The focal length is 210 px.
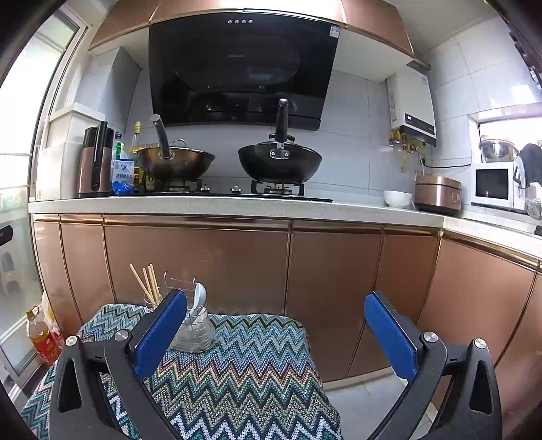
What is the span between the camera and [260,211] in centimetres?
52.5

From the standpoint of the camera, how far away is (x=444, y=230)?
61.0 cm

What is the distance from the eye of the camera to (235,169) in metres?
1.063

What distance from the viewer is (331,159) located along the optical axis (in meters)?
1.111

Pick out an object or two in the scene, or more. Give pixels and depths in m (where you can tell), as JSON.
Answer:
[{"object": "oil bottle", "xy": [42, 338]}, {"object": "zigzag cloth", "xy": [244, 372], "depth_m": 0.358}, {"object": "white spoon", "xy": [198, 298], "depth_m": 0.389}, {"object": "clear glass", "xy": [154, 300]}, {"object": "wire rack", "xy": [180, 283]}]

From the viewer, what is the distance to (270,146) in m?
0.635

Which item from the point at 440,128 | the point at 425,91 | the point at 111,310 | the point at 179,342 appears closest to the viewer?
the point at 179,342

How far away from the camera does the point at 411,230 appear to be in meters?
0.608

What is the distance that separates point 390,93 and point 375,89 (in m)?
0.106

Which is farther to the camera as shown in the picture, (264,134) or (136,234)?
(264,134)

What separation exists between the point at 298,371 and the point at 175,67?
45.71 inches

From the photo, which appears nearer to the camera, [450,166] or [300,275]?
[300,275]

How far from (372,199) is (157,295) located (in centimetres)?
119.3

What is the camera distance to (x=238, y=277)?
56.2cm

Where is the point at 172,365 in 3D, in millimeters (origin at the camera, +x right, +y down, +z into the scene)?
(-224, 293, 343)

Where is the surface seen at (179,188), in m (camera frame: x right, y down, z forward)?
(-0.387, -0.172, 0.766)

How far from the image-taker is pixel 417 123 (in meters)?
0.965

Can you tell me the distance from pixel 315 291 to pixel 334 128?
0.936 meters
